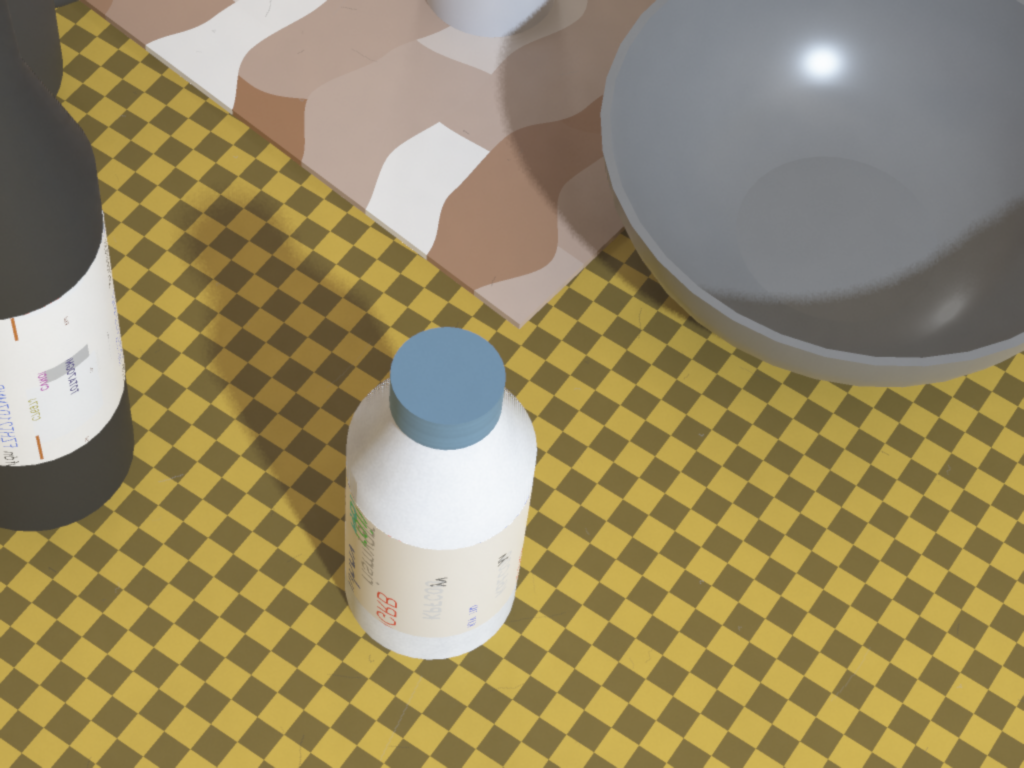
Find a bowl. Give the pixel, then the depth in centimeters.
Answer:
(829,178), 76.6 centimeters

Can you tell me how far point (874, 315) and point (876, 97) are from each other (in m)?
0.086

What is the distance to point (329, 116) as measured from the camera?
2.526 ft

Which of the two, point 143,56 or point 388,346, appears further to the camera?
point 143,56

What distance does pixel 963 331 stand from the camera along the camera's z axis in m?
0.726

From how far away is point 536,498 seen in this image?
0.699 m

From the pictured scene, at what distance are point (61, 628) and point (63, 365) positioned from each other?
93mm

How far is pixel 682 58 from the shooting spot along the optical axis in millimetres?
753

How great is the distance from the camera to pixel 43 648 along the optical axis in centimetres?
66.0

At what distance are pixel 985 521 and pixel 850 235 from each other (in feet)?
0.362

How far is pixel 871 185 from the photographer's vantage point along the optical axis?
76.5cm

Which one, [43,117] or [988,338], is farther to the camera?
[988,338]

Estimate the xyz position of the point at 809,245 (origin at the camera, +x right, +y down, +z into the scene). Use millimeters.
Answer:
(100, -46, 750)

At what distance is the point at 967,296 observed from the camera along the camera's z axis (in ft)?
2.428

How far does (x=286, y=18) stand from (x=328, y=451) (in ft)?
0.578

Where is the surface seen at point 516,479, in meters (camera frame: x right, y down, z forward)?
(0.001, 0.026, 0.603)

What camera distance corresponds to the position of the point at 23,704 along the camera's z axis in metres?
0.650

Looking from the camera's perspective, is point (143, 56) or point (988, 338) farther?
point (143, 56)
